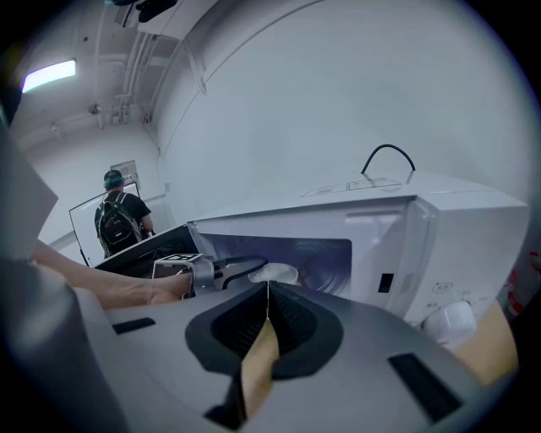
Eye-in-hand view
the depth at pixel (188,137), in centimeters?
103.3
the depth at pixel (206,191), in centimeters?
111.4
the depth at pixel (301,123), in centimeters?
50.8
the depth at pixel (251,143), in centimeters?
69.0
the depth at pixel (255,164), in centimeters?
72.5
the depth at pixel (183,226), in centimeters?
23.5
